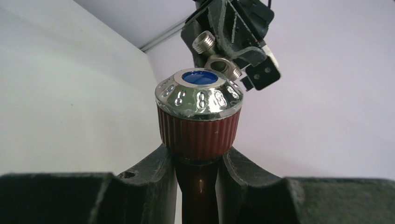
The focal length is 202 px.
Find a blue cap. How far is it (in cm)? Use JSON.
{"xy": [200, 77], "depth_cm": 9.3}
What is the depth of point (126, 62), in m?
0.740
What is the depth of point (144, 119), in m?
0.675
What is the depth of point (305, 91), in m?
0.754
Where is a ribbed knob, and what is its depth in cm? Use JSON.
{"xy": [199, 126], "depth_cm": 8.1}
